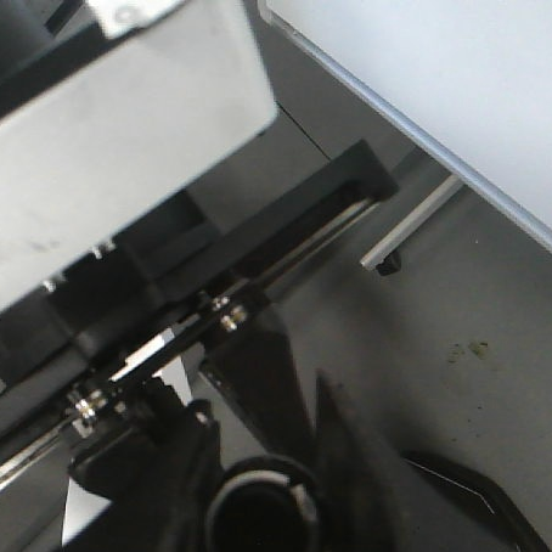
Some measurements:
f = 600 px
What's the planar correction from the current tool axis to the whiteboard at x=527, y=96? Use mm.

right: 173mm, up: 43mm

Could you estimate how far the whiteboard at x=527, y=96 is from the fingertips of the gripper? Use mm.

368mm

